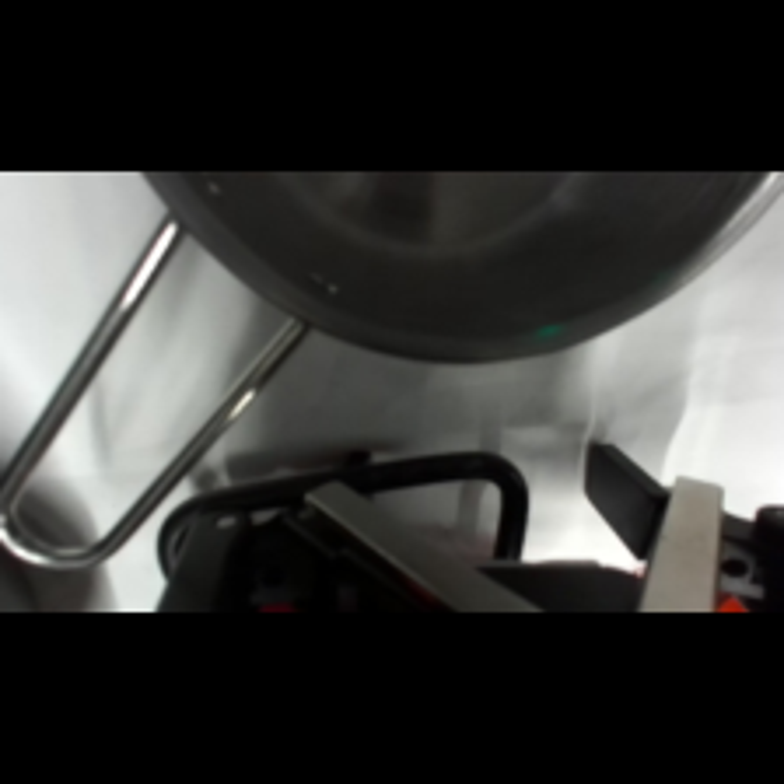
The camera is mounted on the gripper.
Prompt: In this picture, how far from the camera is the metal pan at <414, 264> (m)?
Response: 0.121 m or so.

